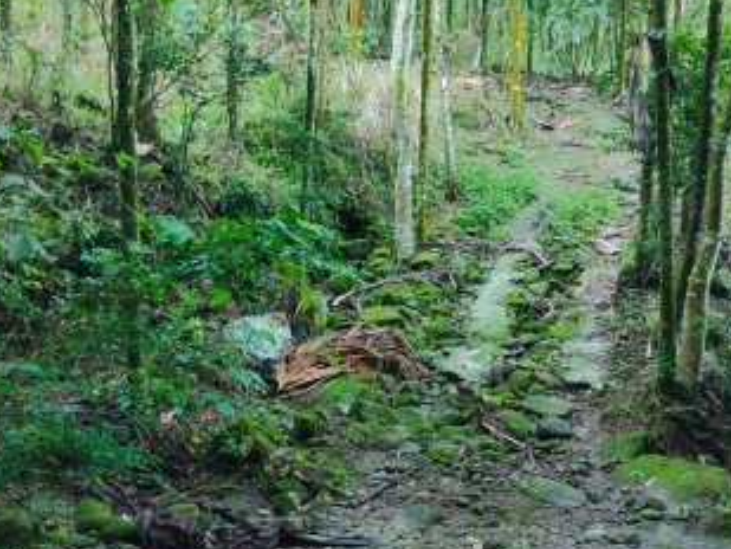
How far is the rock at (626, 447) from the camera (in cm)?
715.2
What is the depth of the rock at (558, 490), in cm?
645.3
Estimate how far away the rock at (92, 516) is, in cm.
480.9
